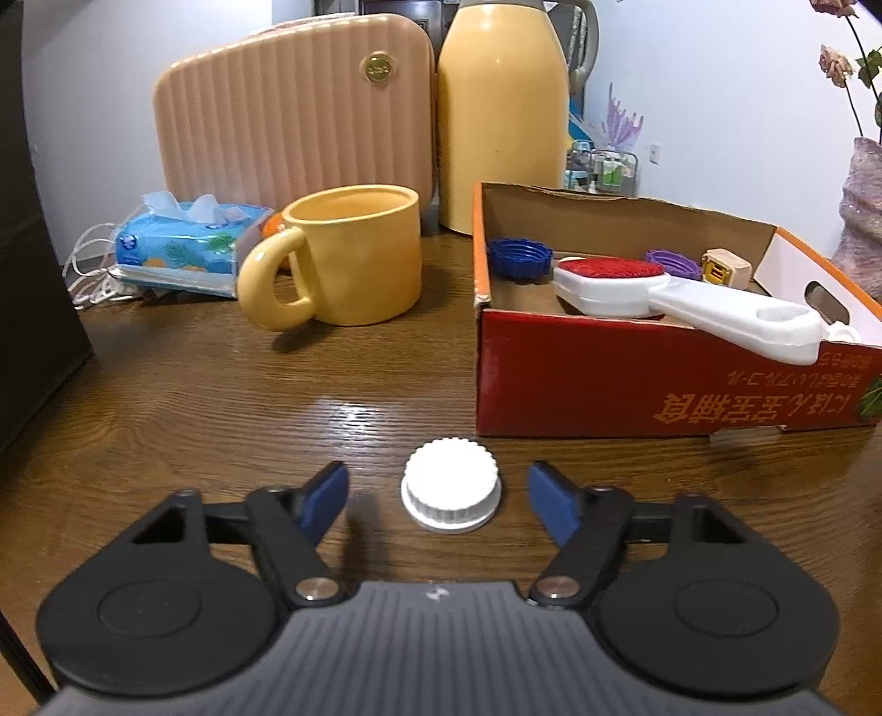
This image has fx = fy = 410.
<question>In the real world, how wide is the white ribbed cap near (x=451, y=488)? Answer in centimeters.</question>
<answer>~3.9 centimeters</answer>
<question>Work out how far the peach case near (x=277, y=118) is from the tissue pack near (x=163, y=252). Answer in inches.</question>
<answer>~6.6 inches</answer>
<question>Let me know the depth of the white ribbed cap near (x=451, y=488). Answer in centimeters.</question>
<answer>~15.5 centimeters</answer>
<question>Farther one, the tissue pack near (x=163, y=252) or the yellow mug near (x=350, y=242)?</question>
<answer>the tissue pack</answer>
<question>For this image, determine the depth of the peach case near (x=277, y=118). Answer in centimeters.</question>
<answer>~32.4 centimeters</answer>
